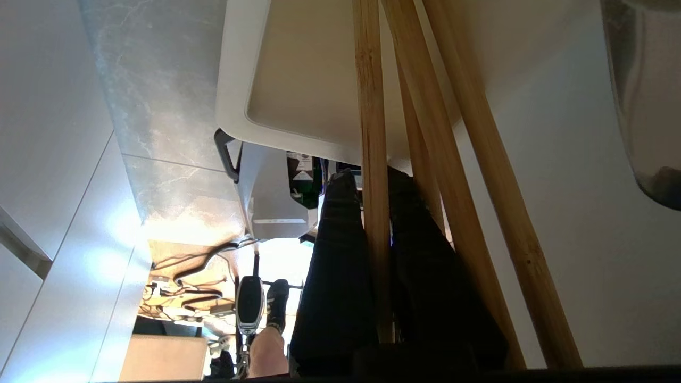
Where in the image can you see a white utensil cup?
[277,80]

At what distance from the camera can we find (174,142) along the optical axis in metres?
1.016

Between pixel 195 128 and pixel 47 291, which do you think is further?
pixel 195 128

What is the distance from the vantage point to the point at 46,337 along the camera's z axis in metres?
0.629

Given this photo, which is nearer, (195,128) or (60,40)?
(60,40)

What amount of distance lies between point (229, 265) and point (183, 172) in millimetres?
725

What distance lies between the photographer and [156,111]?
919 mm

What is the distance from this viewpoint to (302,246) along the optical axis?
5.065ft

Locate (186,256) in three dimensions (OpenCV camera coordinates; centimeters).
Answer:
(-74.8, 28.8, 168.7)

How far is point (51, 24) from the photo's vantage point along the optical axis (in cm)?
53.2

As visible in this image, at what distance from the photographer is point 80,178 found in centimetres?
69.4

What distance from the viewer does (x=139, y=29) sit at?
726 millimetres

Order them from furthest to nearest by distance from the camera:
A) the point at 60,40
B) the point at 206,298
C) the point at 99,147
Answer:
the point at 206,298 > the point at 99,147 > the point at 60,40

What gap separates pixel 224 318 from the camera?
2.455 meters

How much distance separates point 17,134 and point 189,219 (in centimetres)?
93.7

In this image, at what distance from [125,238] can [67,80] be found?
1.906ft

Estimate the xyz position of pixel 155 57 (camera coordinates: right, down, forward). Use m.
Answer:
(-0.419, -0.321, 0.782)

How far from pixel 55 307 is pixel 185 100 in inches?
21.07
